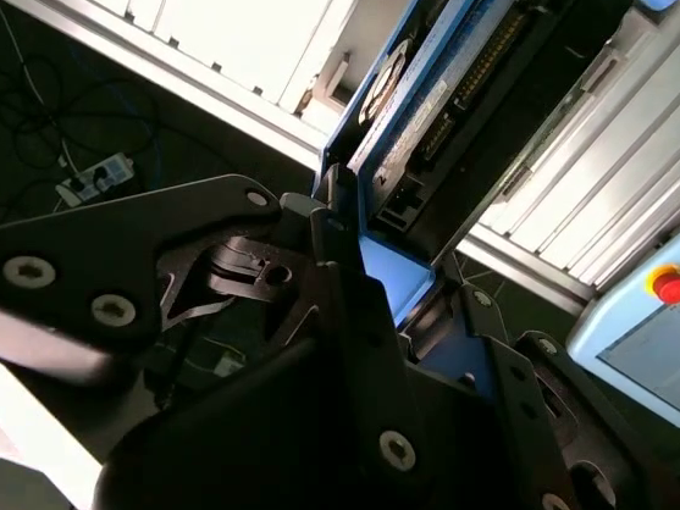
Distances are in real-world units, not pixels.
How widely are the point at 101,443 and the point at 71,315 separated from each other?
0.018 m

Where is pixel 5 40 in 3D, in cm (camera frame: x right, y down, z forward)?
(-82.3, -52.7, 116.1)

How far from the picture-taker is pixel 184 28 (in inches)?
15.38

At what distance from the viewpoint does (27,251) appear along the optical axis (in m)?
0.070

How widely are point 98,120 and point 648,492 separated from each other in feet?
4.647

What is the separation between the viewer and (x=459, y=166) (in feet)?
0.433

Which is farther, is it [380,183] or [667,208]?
[667,208]

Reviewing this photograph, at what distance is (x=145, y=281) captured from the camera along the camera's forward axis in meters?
0.076

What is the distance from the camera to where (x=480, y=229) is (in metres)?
0.480

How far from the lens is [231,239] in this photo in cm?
10.4

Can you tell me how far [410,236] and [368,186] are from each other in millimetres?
22

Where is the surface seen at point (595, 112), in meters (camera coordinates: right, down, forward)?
(0.223, -0.124, 0.418)

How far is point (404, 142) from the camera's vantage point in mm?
139

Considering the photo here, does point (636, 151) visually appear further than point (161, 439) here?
Yes

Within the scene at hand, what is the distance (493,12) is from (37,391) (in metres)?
0.123

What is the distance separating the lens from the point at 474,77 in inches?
4.84

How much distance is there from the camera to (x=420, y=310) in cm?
13.8

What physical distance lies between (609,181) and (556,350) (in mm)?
391

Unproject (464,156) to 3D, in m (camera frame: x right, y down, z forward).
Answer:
(0.034, -0.027, 0.131)

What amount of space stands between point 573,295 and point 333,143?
0.414m

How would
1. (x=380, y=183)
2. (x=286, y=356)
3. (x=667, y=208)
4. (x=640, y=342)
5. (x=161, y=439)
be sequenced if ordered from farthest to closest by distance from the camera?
(x=640, y=342), (x=667, y=208), (x=380, y=183), (x=286, y=356), (x=161, y=439)

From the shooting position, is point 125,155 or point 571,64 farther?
point 125,155

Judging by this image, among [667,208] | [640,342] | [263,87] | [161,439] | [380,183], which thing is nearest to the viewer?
[161,439]
